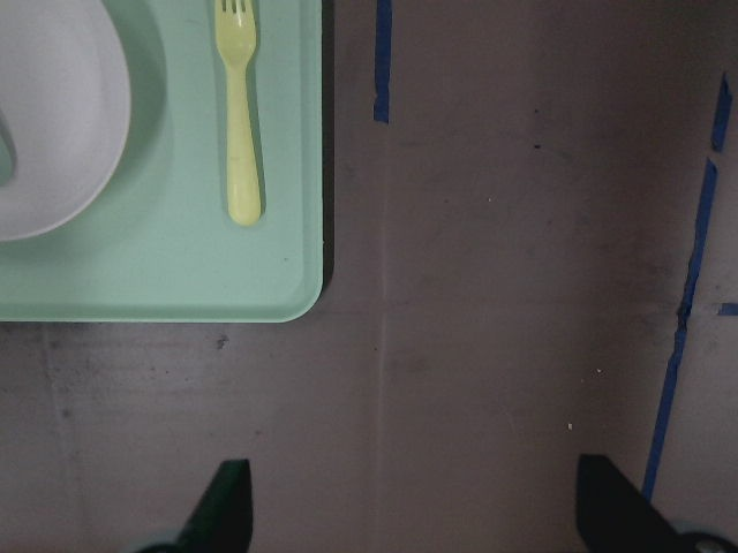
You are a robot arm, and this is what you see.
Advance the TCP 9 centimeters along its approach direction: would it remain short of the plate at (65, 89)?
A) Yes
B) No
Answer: A) Yes
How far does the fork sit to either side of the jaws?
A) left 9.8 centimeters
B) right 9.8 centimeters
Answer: A) left 9.8 centimeters
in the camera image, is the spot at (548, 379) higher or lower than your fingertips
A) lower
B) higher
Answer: B) higher
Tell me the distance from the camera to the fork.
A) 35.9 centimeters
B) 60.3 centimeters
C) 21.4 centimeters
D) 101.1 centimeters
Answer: A) 35.9 centimeters
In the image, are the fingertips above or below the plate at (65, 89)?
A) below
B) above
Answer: A) below
